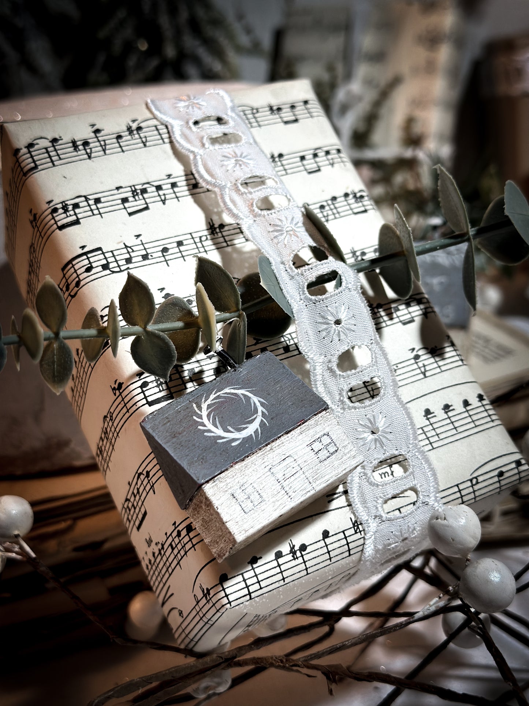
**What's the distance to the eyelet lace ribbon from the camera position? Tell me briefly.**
Relative to the camera, the eyelet lace ribbon sits at a depth of 268 mm.

